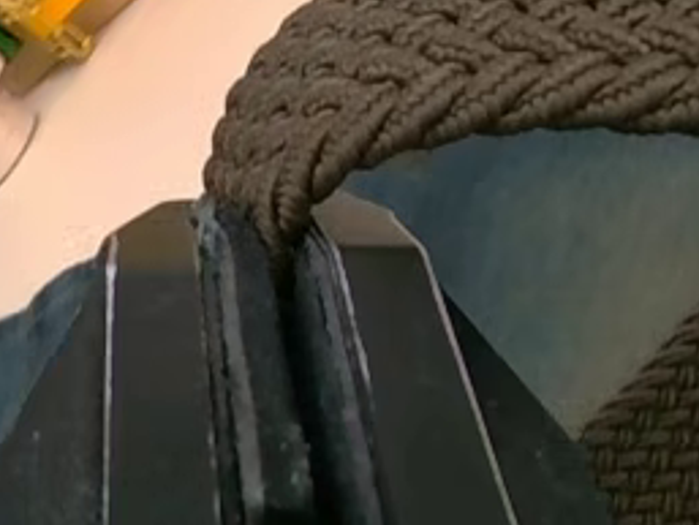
Can you measure the point at <379, 295> to the point at <156, 216>? Use millimetres. Answer in JSON. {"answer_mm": 20}
Is the point at <550, 262> more than 350 mm from where the picture was taken? Answer in JSON. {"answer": false}
Taking depth into account, what's the distance between the point at <123, 61> and the point at <180, 431>? Use millimetres. Answer in JSON. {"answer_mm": 535}
Find the depth of the point at <180, 431>. Use millimetres. Answer in JSON. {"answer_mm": 62}
